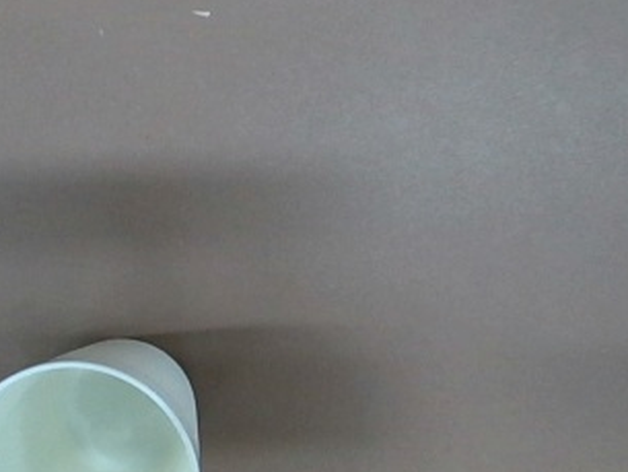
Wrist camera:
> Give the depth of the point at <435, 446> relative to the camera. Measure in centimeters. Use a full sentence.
In camera coordinates, the point at <435, 446> has a depth of 31.8 centimeters.
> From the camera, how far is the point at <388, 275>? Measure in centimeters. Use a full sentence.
Seen from the camera, the point at <388, 275> lies at a depth of 31.2 centimeters.
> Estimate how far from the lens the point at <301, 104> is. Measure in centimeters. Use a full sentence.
The distance between the camera and the point at <301, 104> comes out to 30.6 centimeters.
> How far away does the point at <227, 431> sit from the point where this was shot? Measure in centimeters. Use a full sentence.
The point at <227, 431> lies at roughly 31.6 centimeters from the camera.
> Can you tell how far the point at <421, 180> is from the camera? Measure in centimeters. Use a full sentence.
The depth of the point at <421, 180> is 30.9 centimeters.
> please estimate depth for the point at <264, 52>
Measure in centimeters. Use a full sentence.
Seen from the camera, the point at <264, 52> lies at a depth of 30.4 centimeters.
